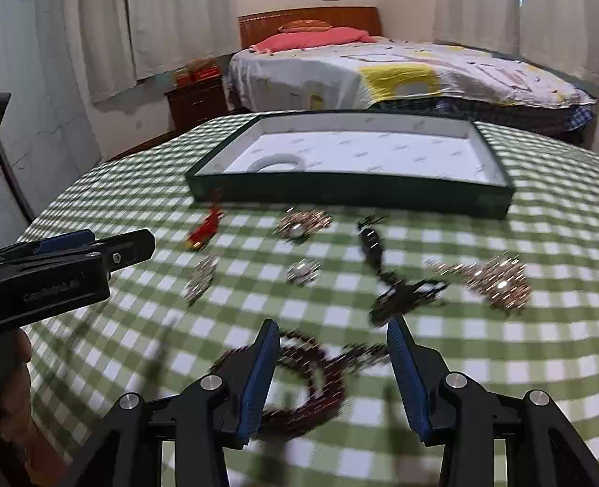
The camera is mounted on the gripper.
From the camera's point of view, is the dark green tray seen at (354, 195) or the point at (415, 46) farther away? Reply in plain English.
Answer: Of the point at (415, 46) and the dark green tray seen at (354, 195), the more remote from the camera is the point at (415, 46).
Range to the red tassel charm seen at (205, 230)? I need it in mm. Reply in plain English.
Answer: The camera is separated from the red tassel charm seen at (205, 230) by 255 mm.
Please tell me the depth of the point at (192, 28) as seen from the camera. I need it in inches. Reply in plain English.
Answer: The distance from the camera to the point at (192, 28) is 68.5 in.
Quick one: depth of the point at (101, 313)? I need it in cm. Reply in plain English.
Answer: The depth of the point at (101, 313) is 20.7 cm.
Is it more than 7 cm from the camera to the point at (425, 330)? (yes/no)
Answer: yes
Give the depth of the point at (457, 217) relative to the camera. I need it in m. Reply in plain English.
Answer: The distance from the camera to the point at (457, 217) is 0.227 m.
